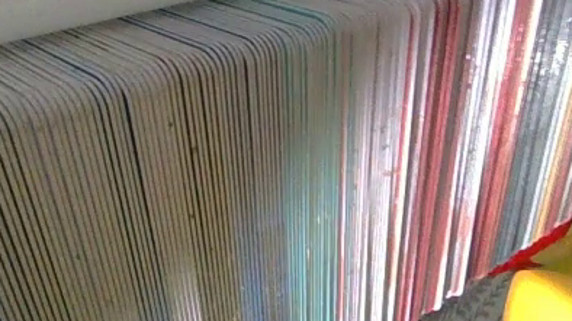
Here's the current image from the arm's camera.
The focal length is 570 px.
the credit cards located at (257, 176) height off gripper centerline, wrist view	0.023 m up
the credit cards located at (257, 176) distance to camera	0.086 m
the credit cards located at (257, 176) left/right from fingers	0.005 m to the right
